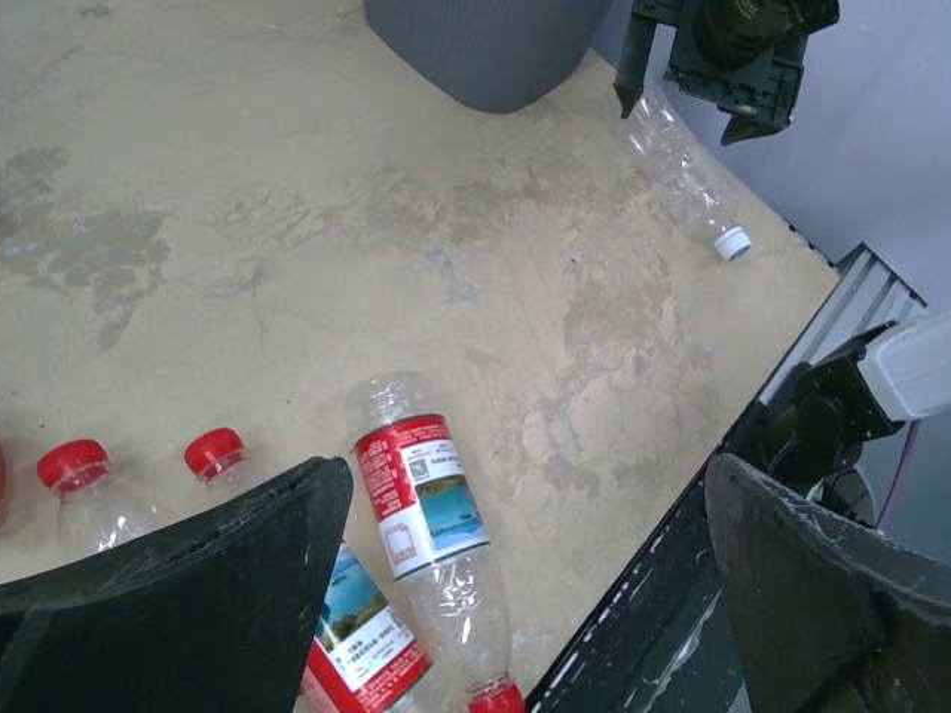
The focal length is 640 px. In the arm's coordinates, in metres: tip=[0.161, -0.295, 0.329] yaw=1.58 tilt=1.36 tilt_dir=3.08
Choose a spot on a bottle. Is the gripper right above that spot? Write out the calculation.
Bottle: at (440, 556)
Where the gripper would land: (394, 613)
Offset right in the image ~ 0.021 m
Offset up in the image ~ 0.031 m
Image right, in the arm's axes = (cos(yaw), sin(yaw)) = (cos(1.58), sin(1.58)) = (-0.009, 1.000)
Image up, in the arm's axes = (-sin(yaw), cos(yaw)) = (-1.000, -0.009)
Move = offset right * image right + offset up * image up = 0.021 * (-0.009, 1.000) + 0.031 * (-1.000, -0.009) = (-0.031, 0.021) m
Target = tip + move = (0.161, -0.295) + (-0.031, 0.021) = (0.130, -0.274) m
Length of the move = sqrt((-0.031)**2 + 0.021**2) = 0.037 m
Lined up (within 0.02 m)? 0.037 >= 0.02, so no
